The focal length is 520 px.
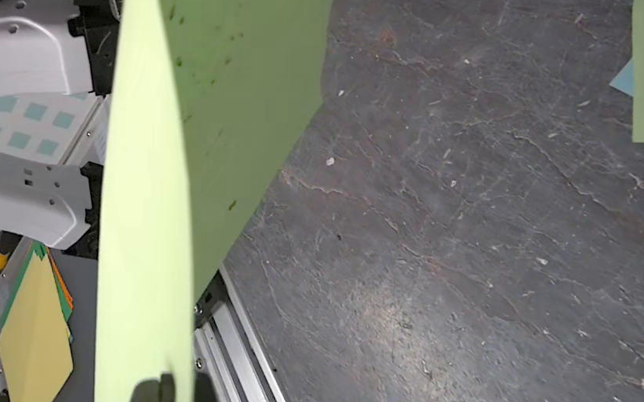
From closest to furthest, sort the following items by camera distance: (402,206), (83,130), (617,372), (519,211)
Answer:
(617,372), (519,211), (402,206), (83,130)

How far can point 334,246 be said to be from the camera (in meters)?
0.477

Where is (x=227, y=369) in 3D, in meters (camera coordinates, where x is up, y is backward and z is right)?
(-0.151, -0.527, -0.095)

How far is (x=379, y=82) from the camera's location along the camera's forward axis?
0.472 meters

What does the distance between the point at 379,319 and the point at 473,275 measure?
0.252 ft

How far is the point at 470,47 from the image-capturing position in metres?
0.431

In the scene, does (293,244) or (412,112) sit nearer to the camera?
(412,112)

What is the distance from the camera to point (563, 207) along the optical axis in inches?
15.19

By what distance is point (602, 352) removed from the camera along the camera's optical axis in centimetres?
36.7

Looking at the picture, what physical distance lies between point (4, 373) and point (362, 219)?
71.6cm

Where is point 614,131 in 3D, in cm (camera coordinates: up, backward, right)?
(4.3, -37.6, 16.6)

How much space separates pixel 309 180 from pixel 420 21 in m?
0.157

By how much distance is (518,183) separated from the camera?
15.85 inches

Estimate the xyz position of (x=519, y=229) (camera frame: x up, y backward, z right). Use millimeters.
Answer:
(-14, -398, 120)

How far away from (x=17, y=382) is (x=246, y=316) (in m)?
0.511

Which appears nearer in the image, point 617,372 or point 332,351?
point 617,372

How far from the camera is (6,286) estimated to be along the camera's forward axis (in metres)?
0.872

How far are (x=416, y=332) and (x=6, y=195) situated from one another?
0.327 meters

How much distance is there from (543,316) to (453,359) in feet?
0.207

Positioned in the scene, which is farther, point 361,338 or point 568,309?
point 361,338

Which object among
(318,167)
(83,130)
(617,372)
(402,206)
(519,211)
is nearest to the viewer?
(617,372)

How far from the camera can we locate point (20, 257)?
857 millimetres

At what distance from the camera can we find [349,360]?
45.5cm
